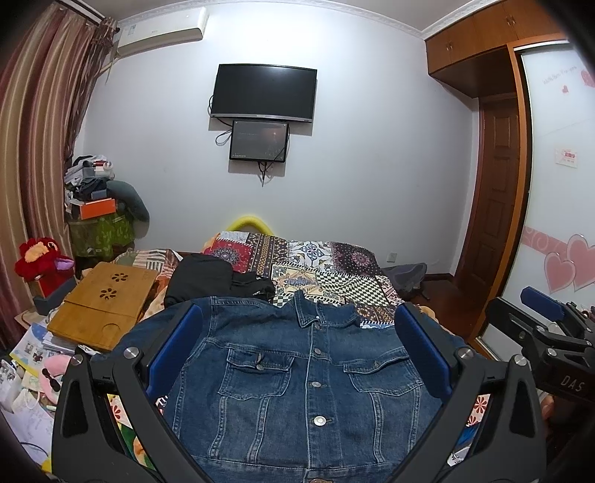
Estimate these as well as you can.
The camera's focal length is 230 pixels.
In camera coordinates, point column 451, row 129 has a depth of 1.65 m.
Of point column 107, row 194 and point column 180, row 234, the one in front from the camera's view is point column 107, row 194.
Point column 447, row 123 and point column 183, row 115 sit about 2.30 m from each other.
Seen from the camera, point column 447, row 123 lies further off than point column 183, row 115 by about 0.24 m.
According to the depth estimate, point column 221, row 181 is 1.58 m from the camera.
